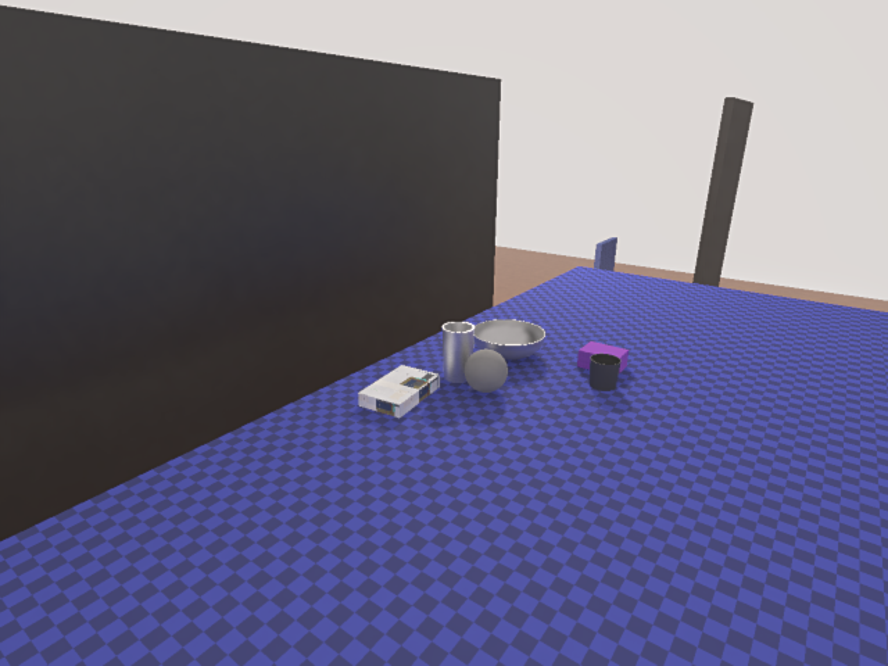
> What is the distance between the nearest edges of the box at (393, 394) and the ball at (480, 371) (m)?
0.040
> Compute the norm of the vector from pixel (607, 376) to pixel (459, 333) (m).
0.235
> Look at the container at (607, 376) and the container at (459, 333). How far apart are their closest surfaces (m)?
0.184
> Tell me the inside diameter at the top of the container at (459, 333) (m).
0.046
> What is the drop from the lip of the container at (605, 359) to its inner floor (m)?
0.042
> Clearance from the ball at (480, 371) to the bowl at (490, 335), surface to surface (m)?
0.052
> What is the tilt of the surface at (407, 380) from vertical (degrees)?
90
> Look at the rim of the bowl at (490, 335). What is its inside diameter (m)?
0.127
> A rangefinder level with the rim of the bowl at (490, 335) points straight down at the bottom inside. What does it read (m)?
0.042
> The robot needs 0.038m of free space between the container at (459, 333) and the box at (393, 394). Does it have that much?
No.
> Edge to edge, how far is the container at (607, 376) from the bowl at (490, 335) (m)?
0.097
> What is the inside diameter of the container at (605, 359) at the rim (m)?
0.044
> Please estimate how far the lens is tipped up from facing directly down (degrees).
69
